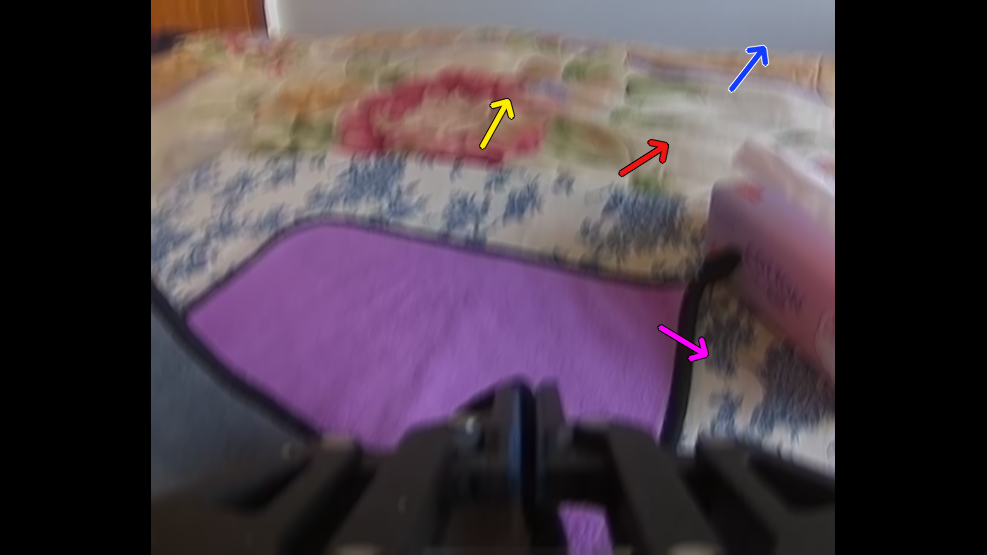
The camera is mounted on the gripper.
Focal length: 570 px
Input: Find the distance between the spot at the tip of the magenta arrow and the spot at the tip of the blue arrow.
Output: About 1.349 m.
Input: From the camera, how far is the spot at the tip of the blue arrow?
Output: About 1.301 m.
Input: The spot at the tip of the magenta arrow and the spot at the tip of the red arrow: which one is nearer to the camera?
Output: The spot at the tip of the magenta arrow.
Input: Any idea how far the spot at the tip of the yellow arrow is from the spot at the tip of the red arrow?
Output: About 0.206 m.
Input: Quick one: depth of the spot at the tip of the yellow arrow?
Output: About 0.648 m.
